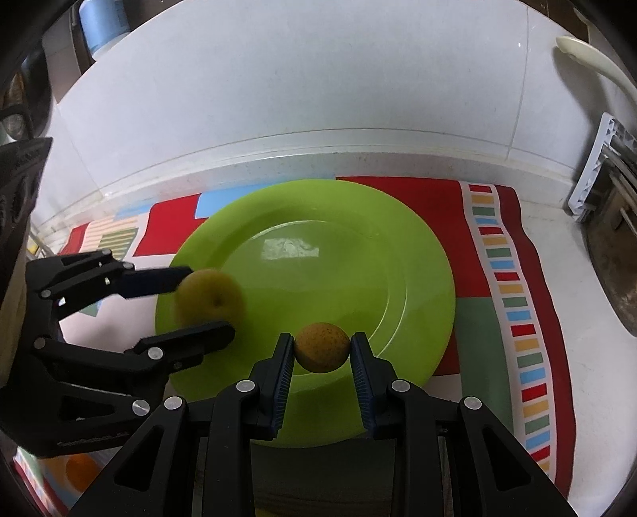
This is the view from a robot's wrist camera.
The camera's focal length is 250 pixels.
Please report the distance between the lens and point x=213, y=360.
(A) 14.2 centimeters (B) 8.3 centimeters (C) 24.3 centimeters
(A)
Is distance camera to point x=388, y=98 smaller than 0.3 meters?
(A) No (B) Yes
(B)
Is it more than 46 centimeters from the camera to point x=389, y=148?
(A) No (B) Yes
(A)
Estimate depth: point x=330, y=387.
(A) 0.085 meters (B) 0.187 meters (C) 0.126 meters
(C)
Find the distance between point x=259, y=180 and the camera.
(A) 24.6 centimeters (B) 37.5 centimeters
(A)
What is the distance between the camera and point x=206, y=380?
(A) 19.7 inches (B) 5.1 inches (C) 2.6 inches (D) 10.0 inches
(B)
